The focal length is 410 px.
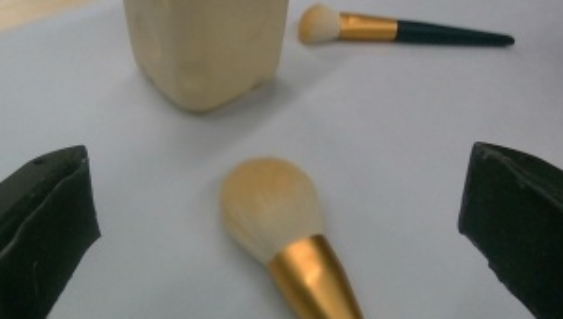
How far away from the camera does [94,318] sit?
166 millimetres

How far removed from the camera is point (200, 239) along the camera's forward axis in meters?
0.20

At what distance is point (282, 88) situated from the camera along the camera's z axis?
278 mm

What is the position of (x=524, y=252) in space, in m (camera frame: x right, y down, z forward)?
(0.044, 0.017, 0.080)

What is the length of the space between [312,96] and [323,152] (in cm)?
5.1

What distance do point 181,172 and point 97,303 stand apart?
0.08 m

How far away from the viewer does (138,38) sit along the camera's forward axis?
23.5 centimetres

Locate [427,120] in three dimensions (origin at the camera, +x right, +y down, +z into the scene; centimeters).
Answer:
(9.4, -2.6, 27.4)

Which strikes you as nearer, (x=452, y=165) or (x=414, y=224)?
(x=414, y=224)

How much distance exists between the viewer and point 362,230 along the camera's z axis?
0.21m

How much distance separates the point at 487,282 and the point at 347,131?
108 millimetres

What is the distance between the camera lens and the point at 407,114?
276mm

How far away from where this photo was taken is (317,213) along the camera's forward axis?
189 mm

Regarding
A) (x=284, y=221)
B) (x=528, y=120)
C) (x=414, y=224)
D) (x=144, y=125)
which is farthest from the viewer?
(x=528, y=120)

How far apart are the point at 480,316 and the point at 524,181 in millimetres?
137

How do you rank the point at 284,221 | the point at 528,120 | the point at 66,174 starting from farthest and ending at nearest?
the point at 528,120 → the point at 284,221 → the point at 66,174

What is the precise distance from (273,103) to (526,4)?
0.29 metres

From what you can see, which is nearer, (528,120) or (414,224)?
(414,224)

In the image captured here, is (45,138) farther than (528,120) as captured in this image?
No

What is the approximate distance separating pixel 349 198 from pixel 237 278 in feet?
0.25

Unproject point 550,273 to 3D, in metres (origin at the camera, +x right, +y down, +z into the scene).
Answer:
(0.046, 0.019, 0.075)

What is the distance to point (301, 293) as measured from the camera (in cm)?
16.7

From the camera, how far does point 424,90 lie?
0.29 metres
